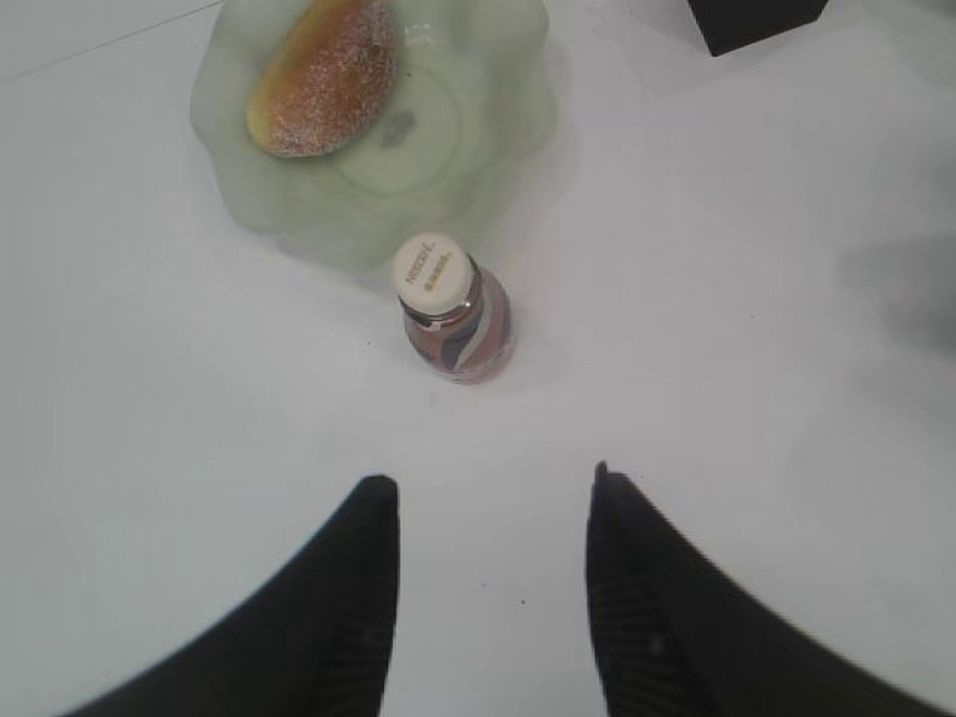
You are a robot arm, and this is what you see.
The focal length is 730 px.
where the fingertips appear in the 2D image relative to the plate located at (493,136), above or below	below
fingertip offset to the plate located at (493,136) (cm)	right: 1, then up: 2, then forward: 38
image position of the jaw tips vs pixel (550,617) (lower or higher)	higher
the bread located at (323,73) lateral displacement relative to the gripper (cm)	left: 9
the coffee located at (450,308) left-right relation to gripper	left
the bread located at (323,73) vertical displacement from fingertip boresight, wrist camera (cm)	up: 6
